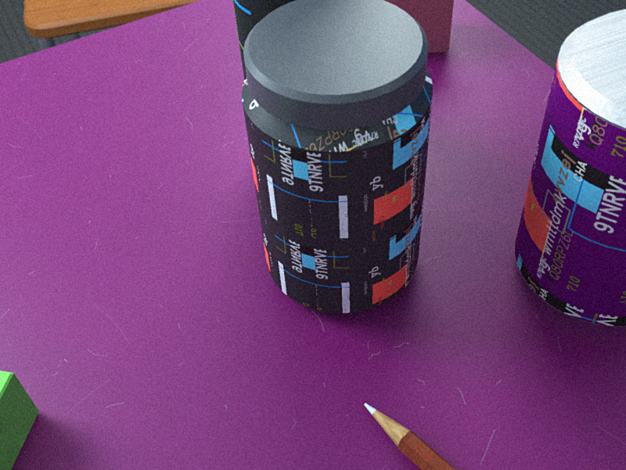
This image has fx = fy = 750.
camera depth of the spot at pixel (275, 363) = 0.31 m
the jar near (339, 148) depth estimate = 0.25 m
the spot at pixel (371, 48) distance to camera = 0.26 m
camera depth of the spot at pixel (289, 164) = 0.26 m
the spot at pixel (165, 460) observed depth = 0.29 m
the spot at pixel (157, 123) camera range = 0.42 m
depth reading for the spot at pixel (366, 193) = 0.27 m
